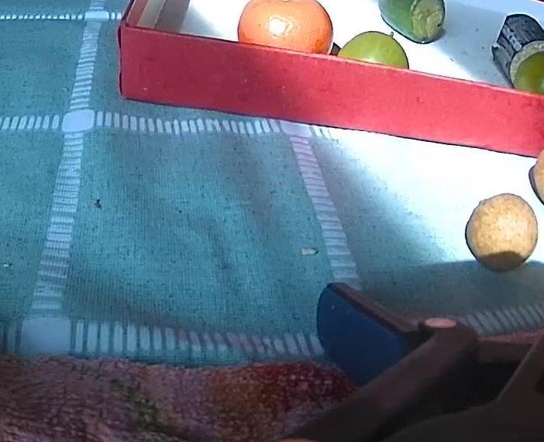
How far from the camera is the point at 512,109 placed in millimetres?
227

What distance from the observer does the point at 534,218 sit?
184 mm

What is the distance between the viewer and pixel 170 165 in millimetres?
205

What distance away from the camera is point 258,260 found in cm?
17.8

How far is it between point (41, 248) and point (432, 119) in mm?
161

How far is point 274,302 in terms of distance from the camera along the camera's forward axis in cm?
16.9

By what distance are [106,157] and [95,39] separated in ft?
0.32

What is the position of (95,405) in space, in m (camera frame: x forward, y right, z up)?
(0.122, -0.038, -0.042)

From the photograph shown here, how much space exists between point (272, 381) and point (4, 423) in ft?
0.20

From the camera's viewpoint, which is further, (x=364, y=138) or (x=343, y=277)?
(x=364, y=138)

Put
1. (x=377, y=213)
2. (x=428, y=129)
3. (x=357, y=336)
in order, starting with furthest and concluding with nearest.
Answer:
(x=428, y=129)
(x=377, y=213)
(x=357, y=336)

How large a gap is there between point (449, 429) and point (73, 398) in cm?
8.8

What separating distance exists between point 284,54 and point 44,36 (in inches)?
5.20

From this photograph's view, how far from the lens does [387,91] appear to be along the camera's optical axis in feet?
0.73

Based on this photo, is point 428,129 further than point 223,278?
Yes

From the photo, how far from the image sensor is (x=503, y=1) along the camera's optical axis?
378mm

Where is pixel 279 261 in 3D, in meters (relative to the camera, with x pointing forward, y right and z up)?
(0.180, 0.002, -0.013)

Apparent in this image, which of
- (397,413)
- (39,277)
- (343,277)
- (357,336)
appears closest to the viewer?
(397,413)

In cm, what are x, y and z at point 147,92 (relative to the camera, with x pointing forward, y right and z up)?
(22.7, -5.0, 5.2)

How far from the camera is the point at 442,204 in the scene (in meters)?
0.21

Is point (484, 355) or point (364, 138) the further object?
point (364, 138)

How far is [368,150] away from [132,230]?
104mm

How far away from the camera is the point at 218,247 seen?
0.18 meters
